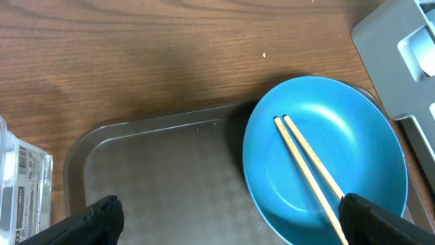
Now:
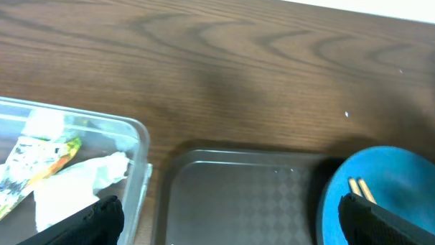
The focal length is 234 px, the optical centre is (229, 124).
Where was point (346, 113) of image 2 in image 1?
[263, 54]
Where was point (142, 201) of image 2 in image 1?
[46, 197]
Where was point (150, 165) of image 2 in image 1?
[49, 157]
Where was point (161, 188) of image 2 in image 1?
[69, 178]
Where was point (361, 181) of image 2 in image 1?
[286, 117]
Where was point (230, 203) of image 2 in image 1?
[154, 173]
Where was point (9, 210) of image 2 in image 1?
out of view
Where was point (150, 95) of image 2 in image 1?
[35, 80]
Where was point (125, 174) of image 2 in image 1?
[21, 175]
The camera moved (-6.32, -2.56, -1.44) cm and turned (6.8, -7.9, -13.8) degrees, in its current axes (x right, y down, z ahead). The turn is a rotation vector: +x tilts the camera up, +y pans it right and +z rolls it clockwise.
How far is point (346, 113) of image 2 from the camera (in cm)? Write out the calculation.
In image 1: (263, 54)
Lens distortion: small
With the camera's turn undone = (263, 54) rotated by (-6.8, 7.9, 13.8) degrees = (308, 95)
Disparity in x = 308 - 346 = -38 px
Pixels from centre = 308 - 229 = 79 px
Depth = (focal length * move right - pixels from centre * move ahead) / disparity = (234 * (-6.32) - 79 * (-1.44)) / (-38) = (-1478.88 - (-113.76)) / (-38) = -1365.12 / (-38) = 35.9 cm
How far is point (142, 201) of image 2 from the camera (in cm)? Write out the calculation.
In image 1: (46, 197)
Lens distortion: small
With the camera's turn undone = (46, 197) rotated by (-6.8, 7.9, 13.8) degrees = (74, 180)
Disparity in x = 74 - 142 = -68 px
Pixels from centre = 74 - 229 = -155 px
Depth = (focal length * move right - pixels from centre * move ahead) / disparity = (234 * (-6.32) - (-155) * (-1.44)) / (-68) = (-1478.88 - 223.2) / (-68) = -1702.08 / (-68) = 25.0 cm
